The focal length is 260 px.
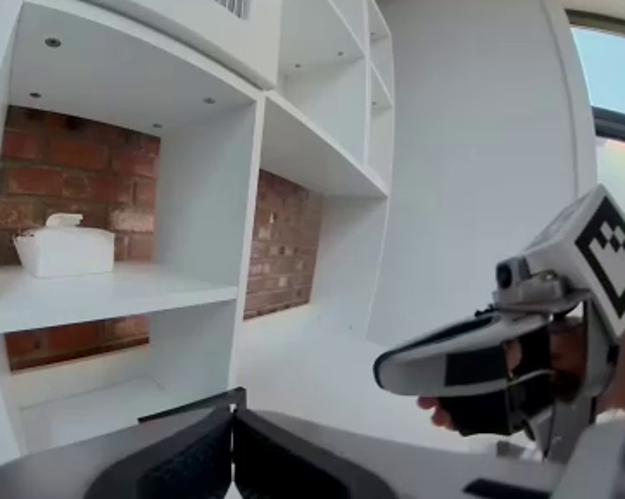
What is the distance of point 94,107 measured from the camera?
0.25m

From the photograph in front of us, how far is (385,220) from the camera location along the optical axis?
3.067 ft

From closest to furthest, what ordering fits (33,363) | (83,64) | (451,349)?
(451,349) → (83,64) → (33,363)

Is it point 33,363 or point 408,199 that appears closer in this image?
point 33,363

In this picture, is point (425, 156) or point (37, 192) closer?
point (37, 192)

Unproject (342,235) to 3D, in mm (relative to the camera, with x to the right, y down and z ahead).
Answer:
(111, -51, 992)

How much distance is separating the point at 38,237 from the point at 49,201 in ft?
0.67

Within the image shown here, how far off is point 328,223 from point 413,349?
2.874 feet

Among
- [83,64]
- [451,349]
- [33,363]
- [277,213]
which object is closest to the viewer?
[451,349]

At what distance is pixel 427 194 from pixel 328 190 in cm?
38.0

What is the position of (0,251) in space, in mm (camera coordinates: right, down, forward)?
(-475, -16, 221)

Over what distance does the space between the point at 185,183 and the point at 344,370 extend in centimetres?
60.8

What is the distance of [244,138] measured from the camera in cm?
30.2

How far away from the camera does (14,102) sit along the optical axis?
0.572 ft

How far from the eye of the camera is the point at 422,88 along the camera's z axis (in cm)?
111.2

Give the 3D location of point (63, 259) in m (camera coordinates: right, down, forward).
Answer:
(-0.266, 0.004, 0.198)

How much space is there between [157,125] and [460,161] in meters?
1.08

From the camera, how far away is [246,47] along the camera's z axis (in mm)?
249

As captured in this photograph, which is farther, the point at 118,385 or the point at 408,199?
the point at 408,199

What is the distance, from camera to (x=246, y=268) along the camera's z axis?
0.31m

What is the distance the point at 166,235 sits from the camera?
375mm

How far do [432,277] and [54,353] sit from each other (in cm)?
111.9

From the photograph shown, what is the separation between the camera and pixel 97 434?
227mm
